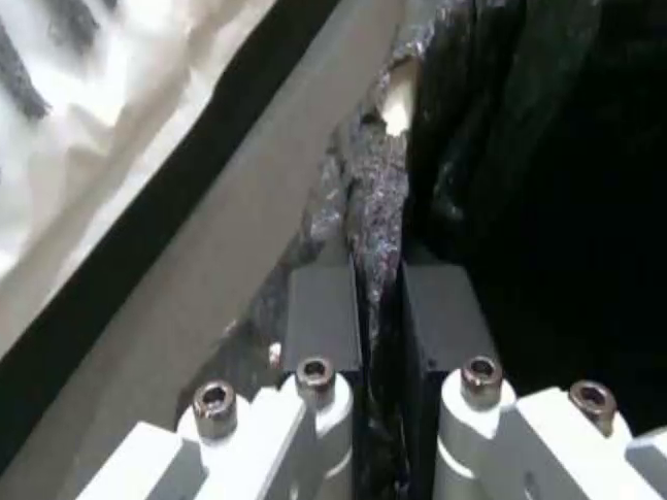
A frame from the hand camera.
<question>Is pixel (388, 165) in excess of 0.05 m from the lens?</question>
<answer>Yes.</answer>
